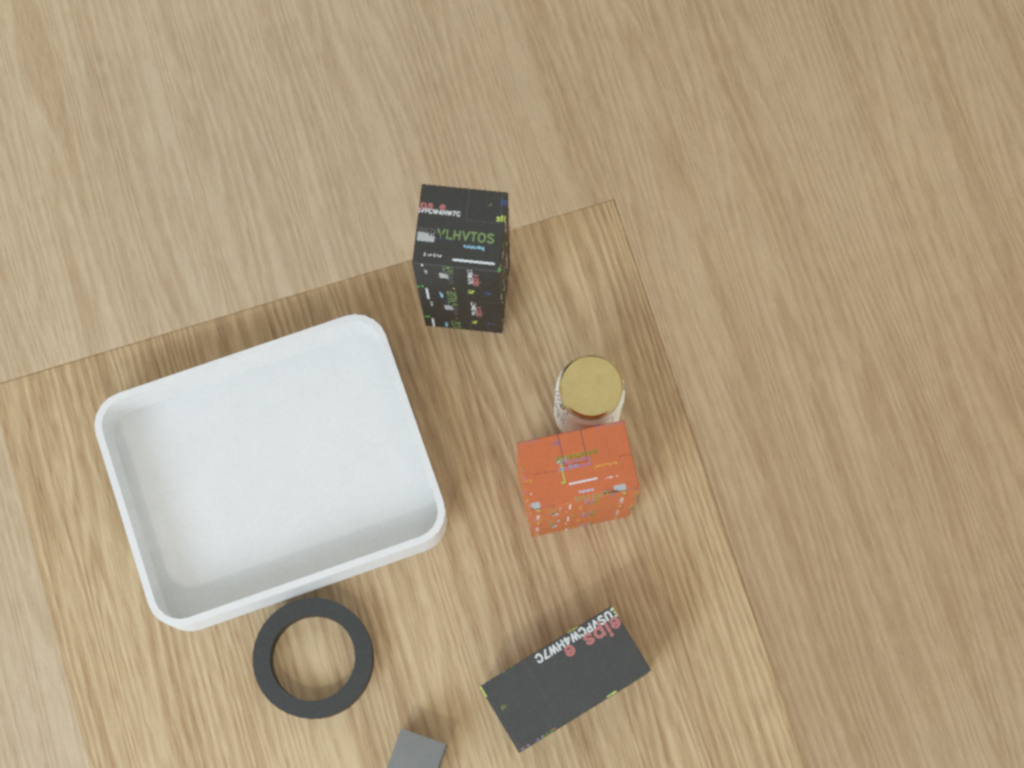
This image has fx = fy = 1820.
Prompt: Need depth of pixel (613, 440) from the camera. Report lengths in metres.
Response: 1.5

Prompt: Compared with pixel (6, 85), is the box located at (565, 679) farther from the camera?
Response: no

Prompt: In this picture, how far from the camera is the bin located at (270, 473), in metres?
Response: 1.7

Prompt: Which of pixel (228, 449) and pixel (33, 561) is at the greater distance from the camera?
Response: pixel (33, 561)

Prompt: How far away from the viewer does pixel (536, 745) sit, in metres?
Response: 1.6

